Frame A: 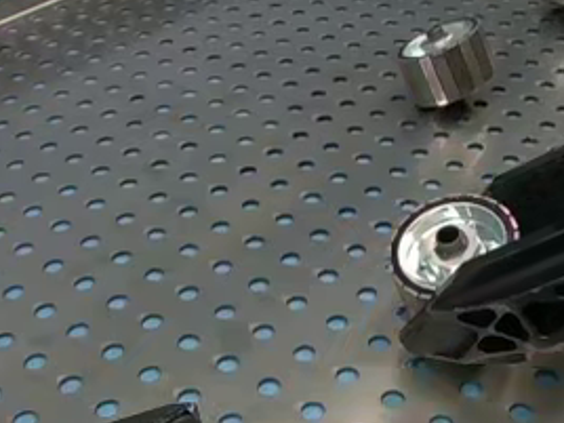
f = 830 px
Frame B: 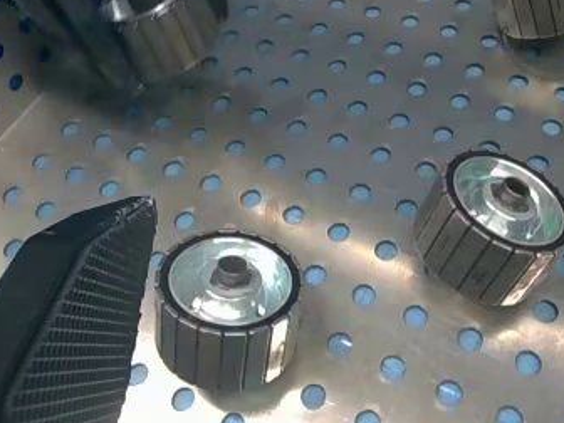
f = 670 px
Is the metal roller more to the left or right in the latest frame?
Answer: Right
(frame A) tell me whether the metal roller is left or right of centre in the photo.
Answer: Right
